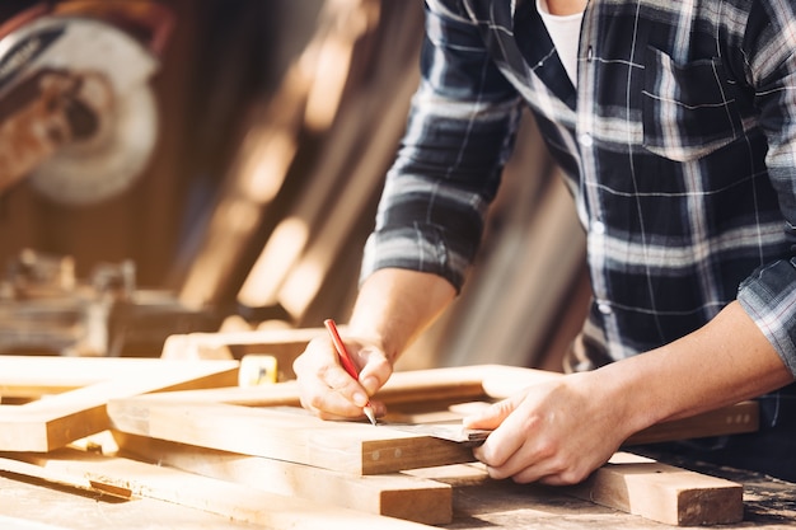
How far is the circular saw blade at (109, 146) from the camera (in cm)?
478.4
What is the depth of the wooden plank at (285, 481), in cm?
207.7
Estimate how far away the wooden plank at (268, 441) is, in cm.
215.8
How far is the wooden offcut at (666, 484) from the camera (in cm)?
207.1
